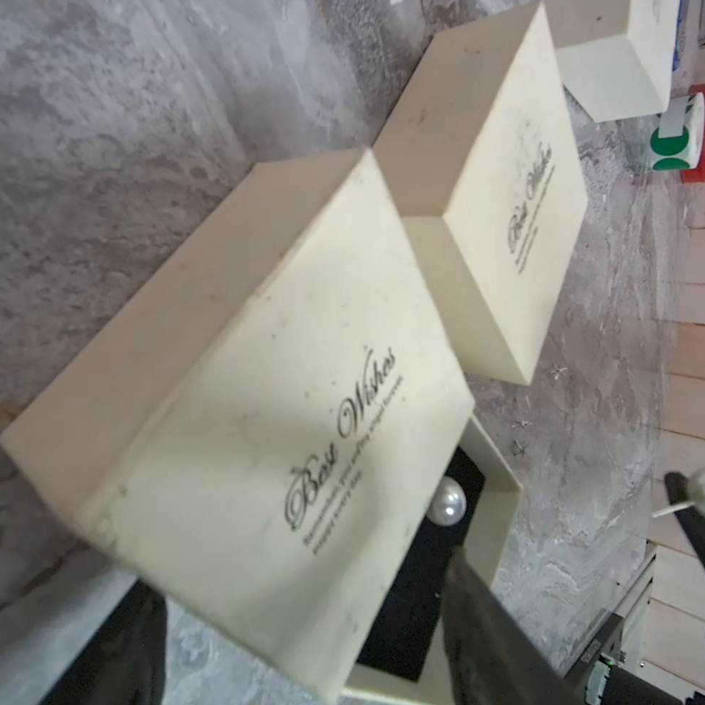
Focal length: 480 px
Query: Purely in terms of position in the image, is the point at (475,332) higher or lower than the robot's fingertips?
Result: higher
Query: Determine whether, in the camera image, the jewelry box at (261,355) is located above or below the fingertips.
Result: above
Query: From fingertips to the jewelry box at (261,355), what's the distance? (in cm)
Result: about 4.8 centimeters
